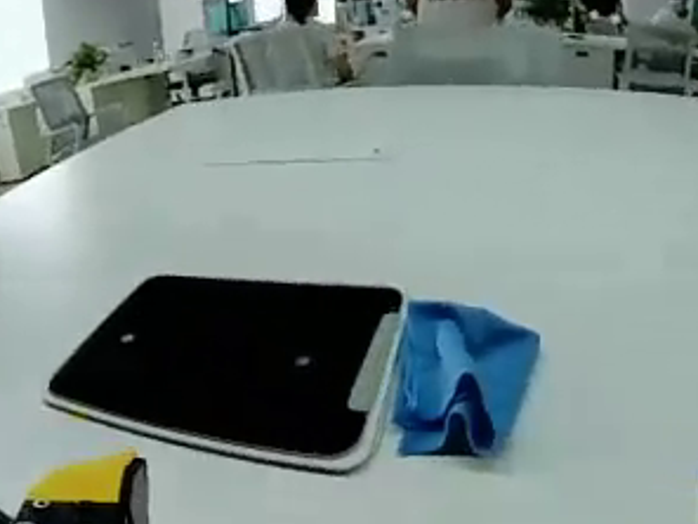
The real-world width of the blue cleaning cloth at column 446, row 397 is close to 7.1 cm.
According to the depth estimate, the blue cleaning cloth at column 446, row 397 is 23.7 cm from the camera.
